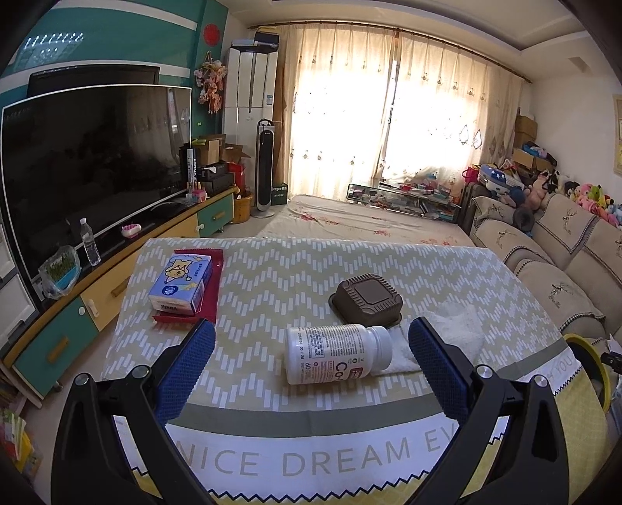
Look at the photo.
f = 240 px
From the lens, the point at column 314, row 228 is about 175.2 cm away.
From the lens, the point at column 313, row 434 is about 13.9 cm away.
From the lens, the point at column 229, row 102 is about 189.1 cm away.
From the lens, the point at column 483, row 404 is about 4.6 cm away.
